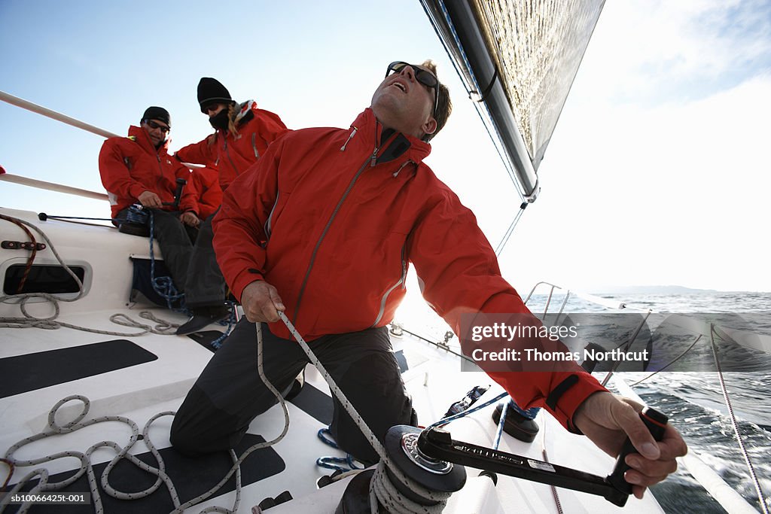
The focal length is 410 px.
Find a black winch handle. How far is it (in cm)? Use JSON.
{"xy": [536, 466], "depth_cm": 49.8}
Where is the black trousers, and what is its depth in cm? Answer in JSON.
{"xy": [282, 364], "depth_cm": 96.2}
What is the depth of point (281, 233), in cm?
93.1
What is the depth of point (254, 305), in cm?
80.1
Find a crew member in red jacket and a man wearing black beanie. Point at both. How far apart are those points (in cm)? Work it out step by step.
Crew member in red jacket: at (356, 274), depth ≈ 88.3 cm
Man wearing black beanie: at (228, 165), depth ≈ 183.7 cm
Difference across the image ≈ 79.1 cm
Depth difference = 183.7 − 88.3 = 95.4 cm
Total distance = √(difference across the image² + depth difference²) = √(79.1² + 95.4²) = 123.9 cm
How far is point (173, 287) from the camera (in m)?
1.706
